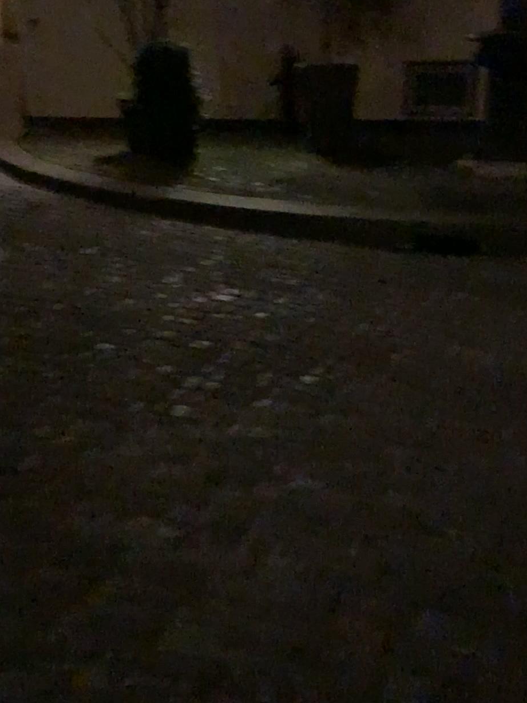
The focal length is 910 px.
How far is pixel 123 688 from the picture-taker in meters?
1.87

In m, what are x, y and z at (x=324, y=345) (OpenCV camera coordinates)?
(0.25, -0.02, 3.74)

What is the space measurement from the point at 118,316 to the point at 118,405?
989 mm

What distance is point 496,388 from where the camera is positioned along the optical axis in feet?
10.8

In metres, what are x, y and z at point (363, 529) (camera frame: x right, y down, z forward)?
(0.26, 0.47, 2.43)

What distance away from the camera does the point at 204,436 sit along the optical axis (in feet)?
9.76

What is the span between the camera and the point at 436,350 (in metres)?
3.68

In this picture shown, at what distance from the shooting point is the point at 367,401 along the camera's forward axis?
3.21 m

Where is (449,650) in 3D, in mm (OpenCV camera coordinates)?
(395, 635, 1969)

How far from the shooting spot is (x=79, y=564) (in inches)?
90.0

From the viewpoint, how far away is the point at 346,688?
6.10 feet

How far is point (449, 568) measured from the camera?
7.39 feet

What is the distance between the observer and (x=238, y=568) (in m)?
2.27
